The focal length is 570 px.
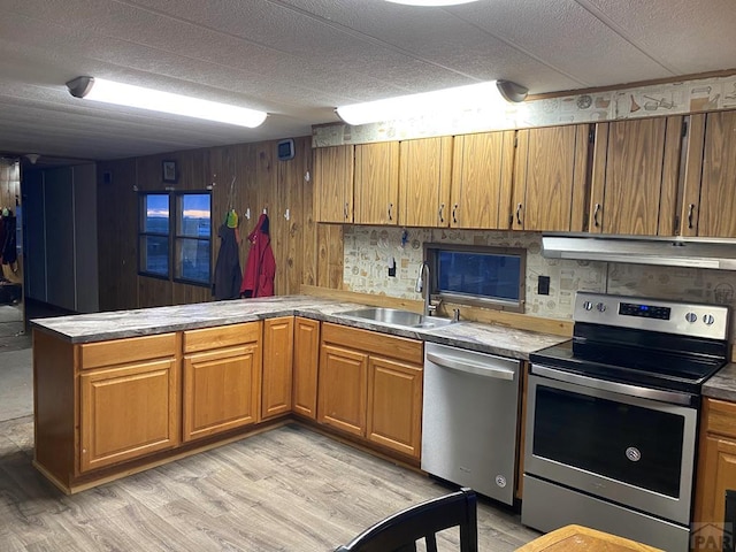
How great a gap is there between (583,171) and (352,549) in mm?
2454

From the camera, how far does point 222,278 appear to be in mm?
5363

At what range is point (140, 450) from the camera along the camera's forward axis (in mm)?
3234

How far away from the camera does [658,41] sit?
221 cm

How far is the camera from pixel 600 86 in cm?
291

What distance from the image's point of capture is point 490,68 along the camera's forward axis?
2639 mm

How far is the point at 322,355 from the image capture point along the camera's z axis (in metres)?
3.84

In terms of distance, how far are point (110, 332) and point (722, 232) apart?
3028 mm

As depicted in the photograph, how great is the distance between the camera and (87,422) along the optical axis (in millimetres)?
2984

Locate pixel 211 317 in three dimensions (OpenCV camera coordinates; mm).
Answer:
(-978, 262, 3551)

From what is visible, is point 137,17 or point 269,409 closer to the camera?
point 137,17

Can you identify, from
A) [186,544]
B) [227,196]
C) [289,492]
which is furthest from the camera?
[227,196]

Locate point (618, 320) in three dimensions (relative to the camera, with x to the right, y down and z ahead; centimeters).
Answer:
(128, 23, 293)

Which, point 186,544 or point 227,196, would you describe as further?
point 227,196

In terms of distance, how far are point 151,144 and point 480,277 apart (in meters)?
3.65

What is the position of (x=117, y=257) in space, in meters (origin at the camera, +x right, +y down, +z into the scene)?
(-3.17, -0.24, 7.23)

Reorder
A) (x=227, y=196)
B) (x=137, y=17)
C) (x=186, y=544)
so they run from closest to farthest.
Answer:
(x=137, y=17), (x=186, y=544), (x=227, y=196)

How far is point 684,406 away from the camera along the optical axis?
2.32m

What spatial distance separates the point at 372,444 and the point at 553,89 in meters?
2.36

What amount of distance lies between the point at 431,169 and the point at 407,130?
40cm

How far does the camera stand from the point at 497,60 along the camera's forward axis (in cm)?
250

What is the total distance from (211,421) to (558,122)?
106 inches
